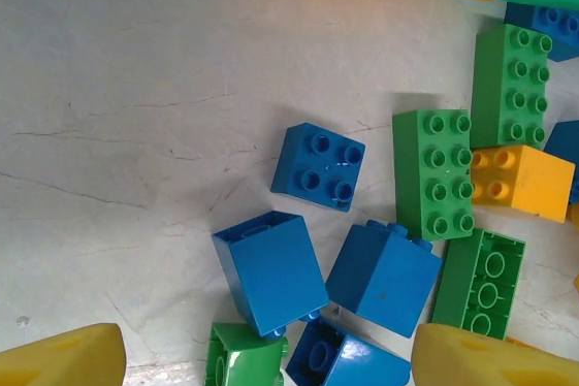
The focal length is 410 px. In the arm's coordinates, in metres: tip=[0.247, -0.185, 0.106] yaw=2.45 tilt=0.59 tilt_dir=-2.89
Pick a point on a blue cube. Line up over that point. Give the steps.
Blue cube: at (318, 166)
Going straight down, the gripper lands at: (192, 278)
Error right in the image ≈ 0.050 m
Error up in the image ≈ 0.048 m
Image right, in the arm's axes = (cos(yaw), sin(yaw)) = (cos(2.45), sin(2.45)) = (-0.770, 0.638)
Image up, in the arm's axes = (-sin(yaw), cos(yaw)) = (-0.638, -0.770)
Move = error right × image right + error up × image up = 0.050 × (-0.770, 0.638) + 0.048 × (-0.638, -0.770) = (-0.069, -0.005) m
Target = tip + move = (0.247, -0.185) + (-0.069, -0.005) = (0.178, -0.190) m
Length of the move = √((-0.069)² + (-0.005)²) = 0.069 m
Lined up before the move (within 0.02 m)? 0.069 ≥ 0.02, so no
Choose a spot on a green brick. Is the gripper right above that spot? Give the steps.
Green brick: at (430, 137)
Going straight down, the gripper lands at: (192, 278)
Error right in the image ≈ 0.109 m
Error up in the image ≈ 0.063 m
Image right, in the arm's axes = (cos(yaw), sin(yaw)) = (cos(2.45), sin(2.45)) = (-0.770, 0.638)
Image up, in the arm's axes = (-sin(yaw), cos(yaw)) = (-0.638, -0.770)
Move = error right × image right + error up × image up = 0.109 × (-0.770, 0.638) + 0.063 × (-0.638, -0.770) = (-0.124, 0.021) m
Target = tip + move = (0.247, -0.185) + (-0.124, 0.021) = (0.123, -0.164) m
Length of the move = √((-0.124)² + 0.021²) = 0.126 m
Lined up (within 0.02 m)? 0.126 ≥ 0.02, so no
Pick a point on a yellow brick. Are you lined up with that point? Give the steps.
Yellow brick: at (522, 179)
Going straight down, the gripper lands at: (192, 278)
Error right in the image ≈ 0.154 m
Error up in the image ≈ 0.043 m
Image right, in the arm's axes = (cos(yaw), sin(yaw)) = (cos(2.45), sin(2.45)) = (-0.770, 0.638)
Image up, in the arm's axes = (-sin(yaw), cos(yaw)) = (-0.638, -0.770)
Move = error right × image right + error up × image up = 0.154 × (-0.770, 0.638) + 0.043 × (-0.638, -0.770) = (-0.146, 0.065) m
Target = tip + move = (0.247, -0.185) + (-0.146, 0.065) = (0.101, -0.120) m
Length of the move = √((-0.146)² + 0.065²) = 0.160 m
Lined up (within 0.02 m)? 0.160 ≥ 0.02, so no
